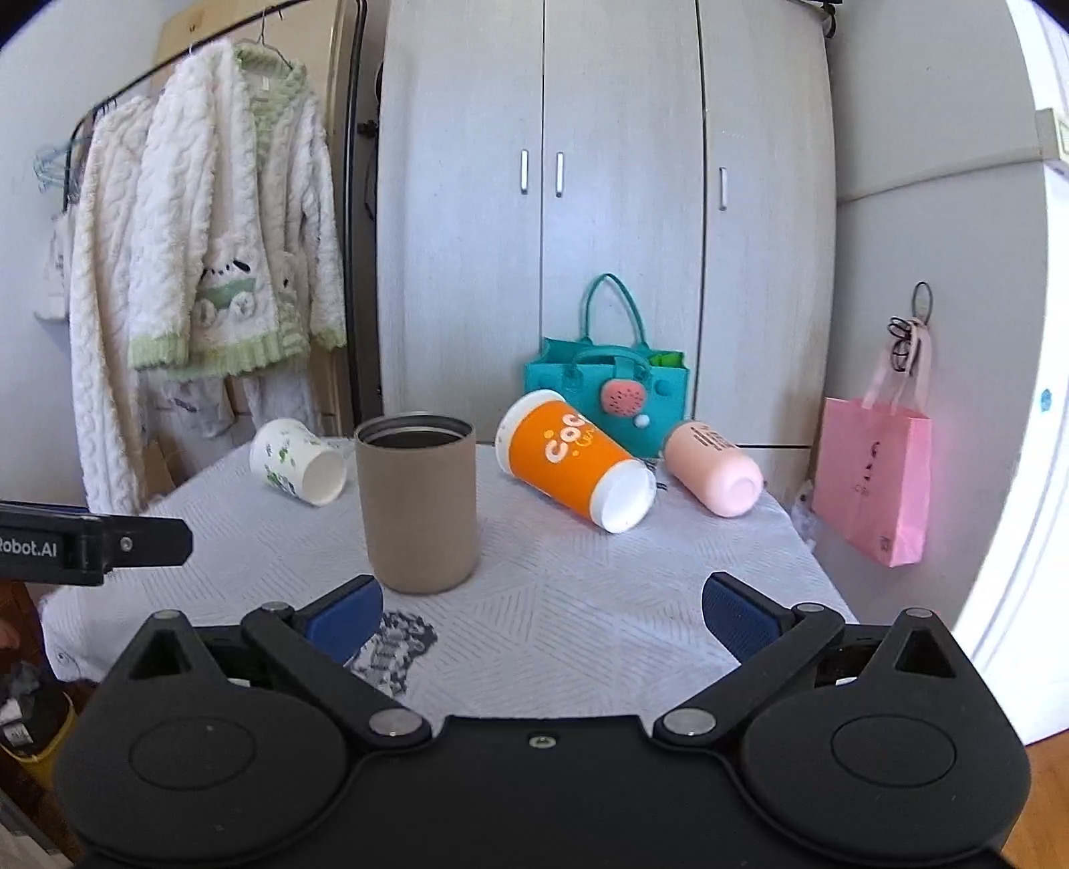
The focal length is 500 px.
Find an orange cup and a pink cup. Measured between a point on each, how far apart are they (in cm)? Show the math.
Orange cup: at (574, 460), depth ≈ 40.3 cm
Pink cup: at (713, 468), depth ≈ 41.7 cm
Gap in the image plane ≈ 12.4 cm
Depth gap = 41.7 − 40.3 = 1.4 cm
Total distance = √(gap in the image plane² + depth gap²) = √(12.4² + 1.4²) = 12.5 cm
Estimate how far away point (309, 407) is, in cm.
110.0
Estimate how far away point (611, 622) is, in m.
0.295
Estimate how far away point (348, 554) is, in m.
0.352
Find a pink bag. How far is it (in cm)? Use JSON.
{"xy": [872, 474], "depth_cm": 78.7}
